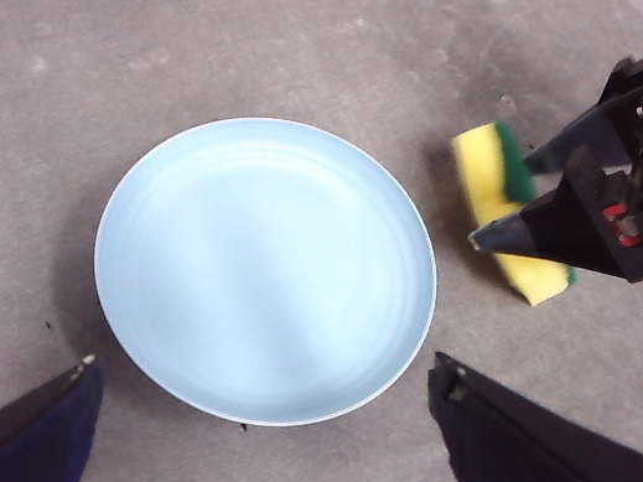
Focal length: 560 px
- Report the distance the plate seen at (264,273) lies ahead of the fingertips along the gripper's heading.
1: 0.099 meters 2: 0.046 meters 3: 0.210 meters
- 3
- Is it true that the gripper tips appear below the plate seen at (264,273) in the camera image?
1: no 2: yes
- 2
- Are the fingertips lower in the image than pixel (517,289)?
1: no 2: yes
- 2
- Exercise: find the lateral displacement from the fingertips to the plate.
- 0.002 meters left
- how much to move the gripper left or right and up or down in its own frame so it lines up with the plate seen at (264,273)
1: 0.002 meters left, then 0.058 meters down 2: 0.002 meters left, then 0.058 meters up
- 1
